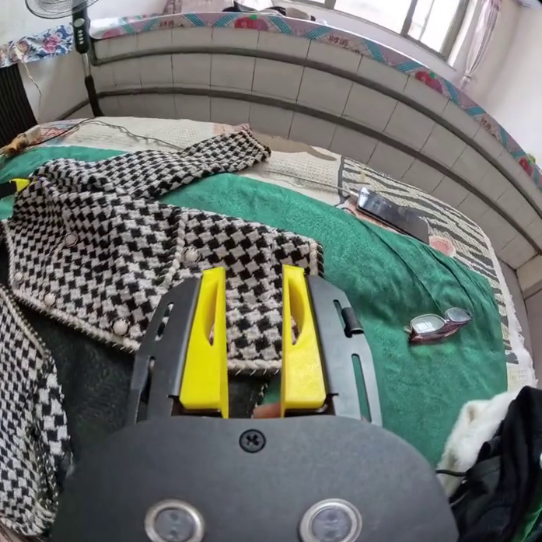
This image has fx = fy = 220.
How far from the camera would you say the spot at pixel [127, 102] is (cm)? roughly 96.0cm
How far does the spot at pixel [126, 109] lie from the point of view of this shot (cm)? roughly 99.9cm
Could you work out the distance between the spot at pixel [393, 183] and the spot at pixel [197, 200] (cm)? roughly 51.7cm
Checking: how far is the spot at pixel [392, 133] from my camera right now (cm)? roughly 90.5cm
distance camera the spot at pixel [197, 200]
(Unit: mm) roughly 349mm
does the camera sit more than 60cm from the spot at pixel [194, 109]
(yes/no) yes
